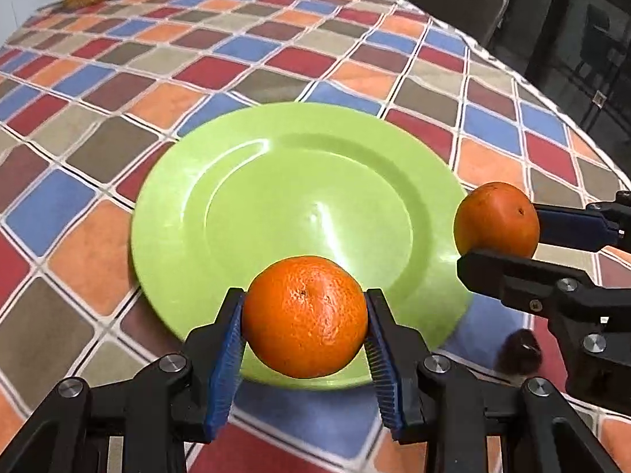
For the orange at (303, 314) versus the green plate at (265, 184) in the camera frame, the vertical direction is down.
Along the camera's depth axis, the green plate at (265, 184) relative to the orange at (303, 314) is farther.
